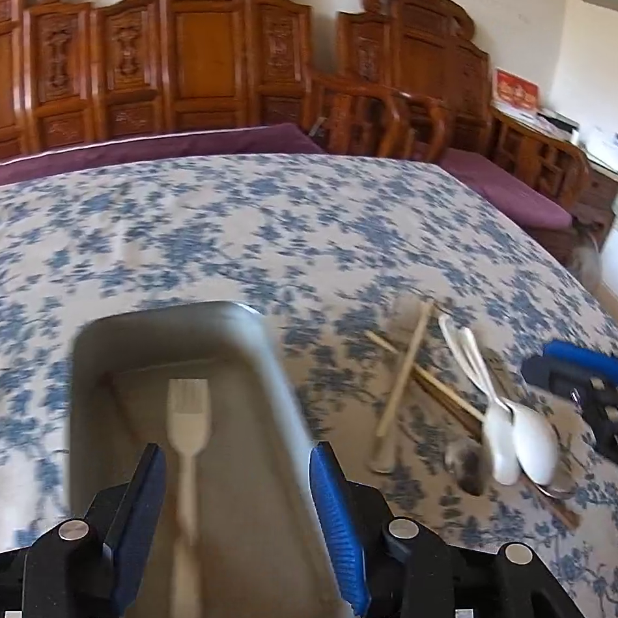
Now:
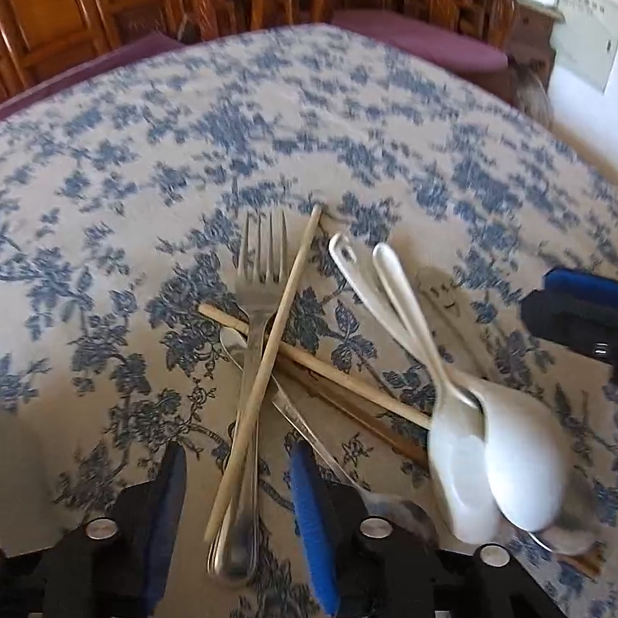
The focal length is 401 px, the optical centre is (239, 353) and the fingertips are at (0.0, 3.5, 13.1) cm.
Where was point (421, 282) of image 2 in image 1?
[483, 354]
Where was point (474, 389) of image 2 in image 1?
[509, 404]
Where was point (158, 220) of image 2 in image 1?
[335, 277]
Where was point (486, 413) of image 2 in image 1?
[515, 415]
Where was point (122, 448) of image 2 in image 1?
[318, 391]
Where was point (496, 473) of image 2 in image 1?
[519, 443]
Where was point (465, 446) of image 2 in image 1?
[504, 426]
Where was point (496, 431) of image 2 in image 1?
[520, 423]
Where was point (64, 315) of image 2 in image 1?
[274, 311]
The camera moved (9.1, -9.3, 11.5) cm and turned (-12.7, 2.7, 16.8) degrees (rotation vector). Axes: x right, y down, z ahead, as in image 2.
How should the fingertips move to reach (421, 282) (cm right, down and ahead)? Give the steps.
Same point in image 1: (483, 354)
Lens distortion: too large to triangulate
Estimated depth ≈ 19.7 cm
Right of the camera ≈ 9.7 cm
Down from the camera ≈ -3.8 cm
From the fingertips = (right, down, depth) − fingertips = (9.7, -3.8, 19.7) − (0.0, 3.5, 13.1) = (9.7, -7.3, 6.6) cm
If I closed now, would that point be between the fingertips? no
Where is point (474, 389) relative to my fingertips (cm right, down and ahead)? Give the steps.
Same point in image 1: (509, 404)
Lens distortion: too large to triangulate
Estimated depth ≈ 14.5 cm
Right of the camera ≈ 9.7 cm
Down from the camera ≈ 1.5 cm
From the fingertips = (right, down, depth) − fingertips = (9.7, 1.5, 14.5) − (0.0, 3.5, 13.1) = (9.7, -2.0, 1.4) cm
If I closed now, would that point be between the fingertips? no
